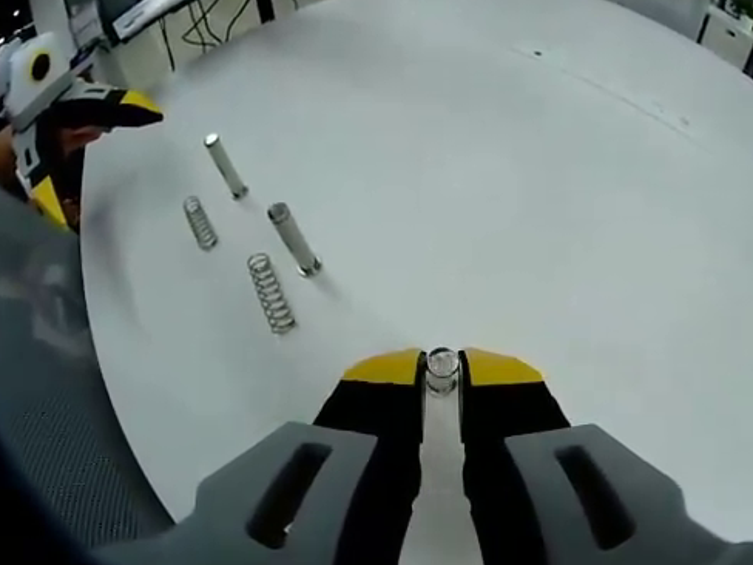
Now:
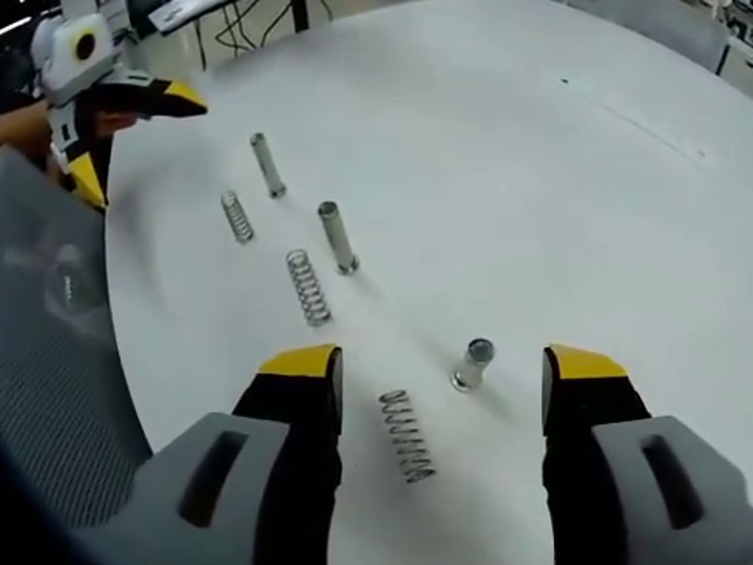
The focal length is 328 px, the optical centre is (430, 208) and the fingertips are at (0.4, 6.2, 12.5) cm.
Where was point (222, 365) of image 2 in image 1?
[197, 377]
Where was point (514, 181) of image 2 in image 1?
[487, 165]
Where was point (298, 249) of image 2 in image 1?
[259, 253]
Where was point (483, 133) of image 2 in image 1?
[454, 115]
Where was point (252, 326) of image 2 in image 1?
[222, 336]
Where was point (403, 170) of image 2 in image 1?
[367, 160]
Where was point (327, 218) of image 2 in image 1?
[280, 221]
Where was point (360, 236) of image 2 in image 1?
[322, 235]
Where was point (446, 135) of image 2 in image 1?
[414, 119]
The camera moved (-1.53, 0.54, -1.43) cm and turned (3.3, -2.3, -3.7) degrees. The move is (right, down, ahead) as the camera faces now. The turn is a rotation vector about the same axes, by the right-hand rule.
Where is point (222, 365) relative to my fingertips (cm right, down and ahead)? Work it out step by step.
Match in image 1: (197, 377)
Lens distortion: too large to triangulate
Depth by eye ≈ 15.6 cm
Right of the camera ≈ -12.8 cm
Down from the camera ≈ 9.7 cm
Offset = (right, down, depth) − fingertips = (-12.8, 9.7, 15.6) − (0.4, 6.2, 12.5) = (-13.2, 3.5, 3.1) cm
Between the fingers? no
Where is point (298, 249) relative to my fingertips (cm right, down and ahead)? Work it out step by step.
Match in image 1: (259, 253)
Lens distortion: too large to triangulate
Depth by eye ≈ 20.6 cm
Right of the camera ≈ -8.8 cm
Down from the camera ≈ 2.7 cm
Offset = (right, down, depth) − fingertips = (-8.8, 2.7, 20.6) − (0.4, 6.2, 12.5) = (-9.2, -3.5, 8.1) cm
Between the fingers? no
